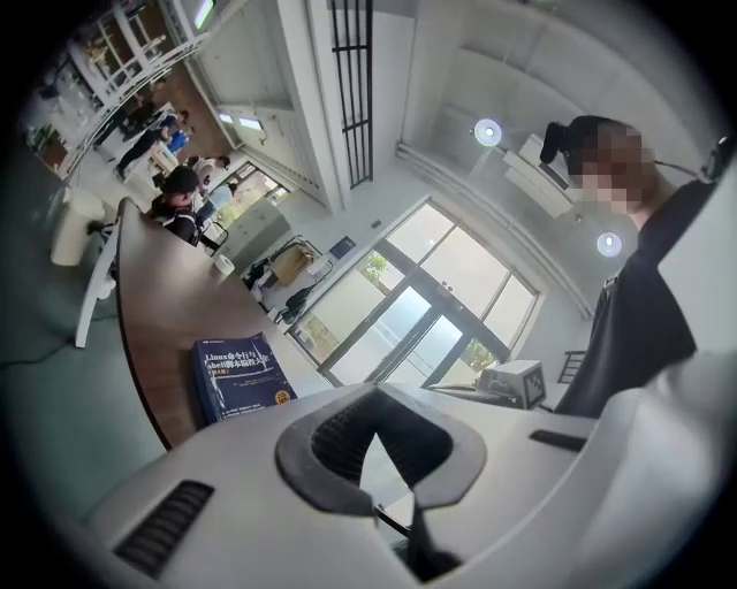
The z-distance from the camera to point column 381, row 168 is 3.66 meters.
The distance separating point column 381, row 168 and the blue book at column 240, row 374 is roughly 4.68 meters.
When point column 317, row 251 and the blue book at column 240, row 374 are compared by camera distance, the farther is point column 317, row 251.
Point column 319, row 346 appears at a camera distance of 2.97 meters.
From the viewpoint of this photo, point column 447, row 316 is 3.05 meters away.
